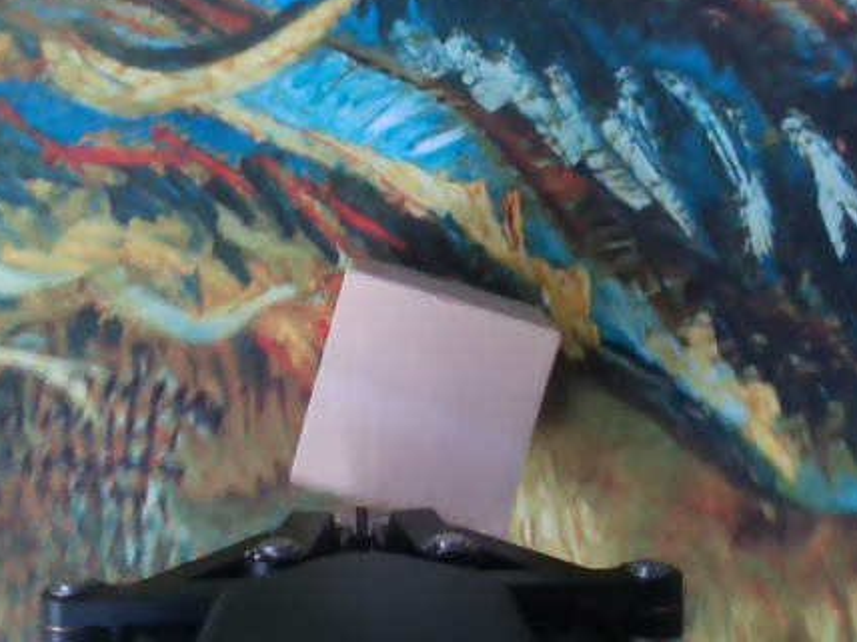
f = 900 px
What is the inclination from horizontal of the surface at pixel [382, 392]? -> 3 degrees
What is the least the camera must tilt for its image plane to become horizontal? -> 7 degrees
